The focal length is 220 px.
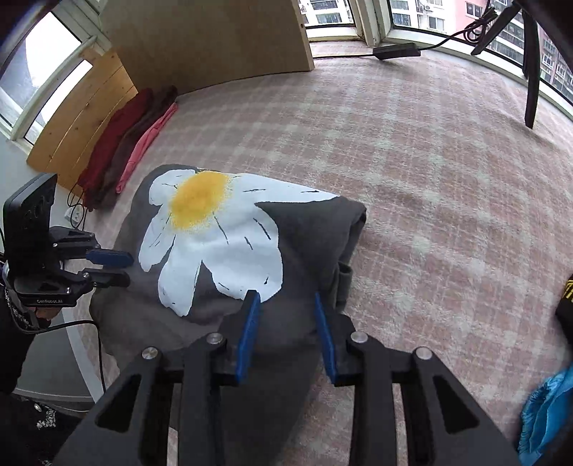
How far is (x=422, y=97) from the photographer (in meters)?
0.17

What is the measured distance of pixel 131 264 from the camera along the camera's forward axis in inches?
7.32

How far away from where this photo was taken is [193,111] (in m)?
0.34

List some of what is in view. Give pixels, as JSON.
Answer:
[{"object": "black-and-yellow garment", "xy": [565, 297]}, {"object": "blue cloth", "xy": [548, 412]}, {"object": "black cable box", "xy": [395, 50]}]

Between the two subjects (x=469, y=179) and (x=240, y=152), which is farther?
(x=240, y=152)

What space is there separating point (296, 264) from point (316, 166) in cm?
10.2

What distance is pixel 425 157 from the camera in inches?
5.72

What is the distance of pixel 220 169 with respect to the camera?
0.769 ft

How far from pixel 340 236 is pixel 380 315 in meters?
0.06

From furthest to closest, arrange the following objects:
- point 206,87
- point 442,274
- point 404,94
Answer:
point 206,87
point 404,94
point 442,274

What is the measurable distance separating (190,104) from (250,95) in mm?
178

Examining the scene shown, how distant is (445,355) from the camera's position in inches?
3.64

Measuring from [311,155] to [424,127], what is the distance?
114 millimetres

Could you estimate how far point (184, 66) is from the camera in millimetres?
322

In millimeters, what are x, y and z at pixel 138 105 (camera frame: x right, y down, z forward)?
(-329, -295, 337)

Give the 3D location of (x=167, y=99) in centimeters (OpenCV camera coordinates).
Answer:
(-25.4, -29.6, 35.1)

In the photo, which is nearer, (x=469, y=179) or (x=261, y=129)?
(x=469, y=179)

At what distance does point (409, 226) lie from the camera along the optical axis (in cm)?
13.3
